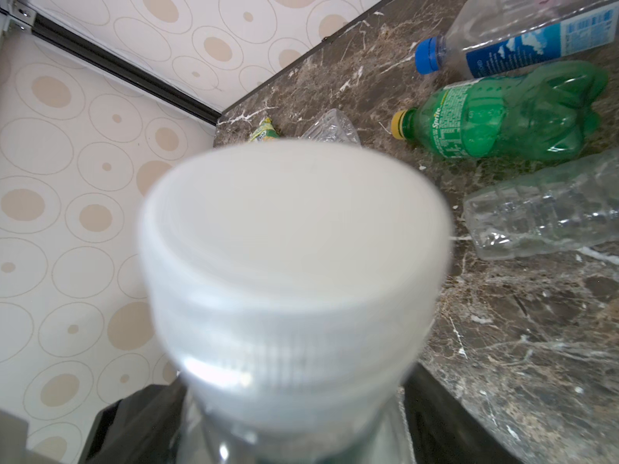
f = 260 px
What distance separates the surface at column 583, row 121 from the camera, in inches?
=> The surface at column 583, row 121 sits about 6.9 in away.
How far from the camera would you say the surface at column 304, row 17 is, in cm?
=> Approximately 45.2 cm.
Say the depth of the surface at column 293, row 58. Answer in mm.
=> I'd estimate 534 mm.
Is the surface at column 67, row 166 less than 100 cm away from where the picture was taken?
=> yes
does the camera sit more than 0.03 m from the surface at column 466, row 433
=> yes
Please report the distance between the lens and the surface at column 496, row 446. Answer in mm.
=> That's 61 mm.
